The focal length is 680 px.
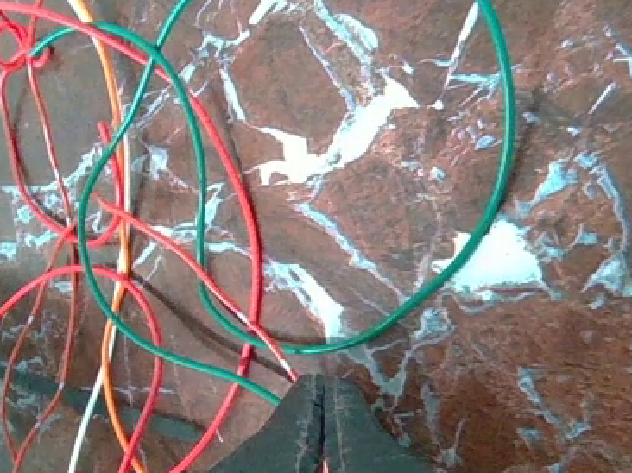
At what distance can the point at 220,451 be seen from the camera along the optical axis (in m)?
0.175

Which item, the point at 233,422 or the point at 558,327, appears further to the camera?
the point at 233,422

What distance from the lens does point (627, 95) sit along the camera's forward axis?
11.2cm

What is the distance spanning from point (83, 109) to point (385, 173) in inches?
4.08

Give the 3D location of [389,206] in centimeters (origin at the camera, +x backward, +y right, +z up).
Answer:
(-14.0, 1.5, 0.6)

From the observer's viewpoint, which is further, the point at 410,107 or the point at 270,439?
the point at 410,107

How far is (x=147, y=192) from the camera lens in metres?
0.186

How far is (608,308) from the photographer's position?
0.376 ft

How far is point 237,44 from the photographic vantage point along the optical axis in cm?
16.3

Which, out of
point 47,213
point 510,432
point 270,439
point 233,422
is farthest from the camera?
point 47,213

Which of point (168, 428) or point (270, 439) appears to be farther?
point (168, 428)

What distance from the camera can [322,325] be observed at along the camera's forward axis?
0.152 m

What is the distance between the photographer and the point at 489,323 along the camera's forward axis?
128 mm

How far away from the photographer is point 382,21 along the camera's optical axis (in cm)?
14.0

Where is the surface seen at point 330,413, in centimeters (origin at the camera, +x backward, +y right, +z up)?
(-11.5, 0.3, -3.1)

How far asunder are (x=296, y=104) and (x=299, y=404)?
0.069 meters

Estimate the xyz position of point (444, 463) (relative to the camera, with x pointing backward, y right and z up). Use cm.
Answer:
(-13.5, 2.6, -4.7)

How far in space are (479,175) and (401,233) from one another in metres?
0.020

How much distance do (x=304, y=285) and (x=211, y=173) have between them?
0.128ft

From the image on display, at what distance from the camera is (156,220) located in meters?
0.184

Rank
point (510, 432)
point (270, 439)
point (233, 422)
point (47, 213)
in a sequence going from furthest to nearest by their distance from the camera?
point (47, 213)
point (233, 422)
point (510, 432)
point (270, 439)

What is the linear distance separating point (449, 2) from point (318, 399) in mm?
78
